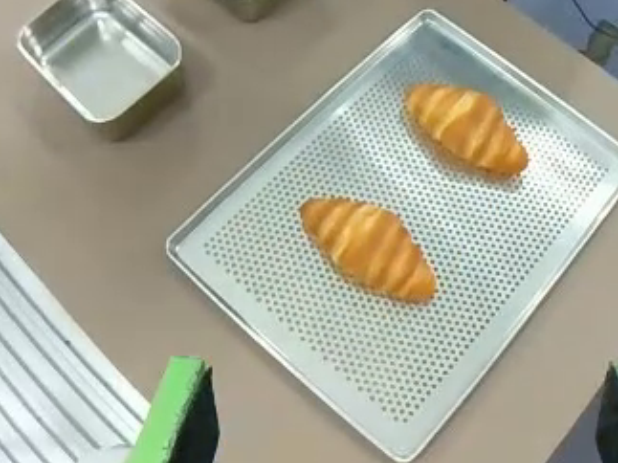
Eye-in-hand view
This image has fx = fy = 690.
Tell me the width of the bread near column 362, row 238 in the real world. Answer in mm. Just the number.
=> 72
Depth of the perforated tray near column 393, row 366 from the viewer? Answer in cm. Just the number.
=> 61.5
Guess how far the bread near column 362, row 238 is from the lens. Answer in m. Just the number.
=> 0.621
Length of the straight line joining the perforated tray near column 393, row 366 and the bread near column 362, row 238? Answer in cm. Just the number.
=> 12.1
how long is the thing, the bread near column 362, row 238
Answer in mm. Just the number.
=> 135
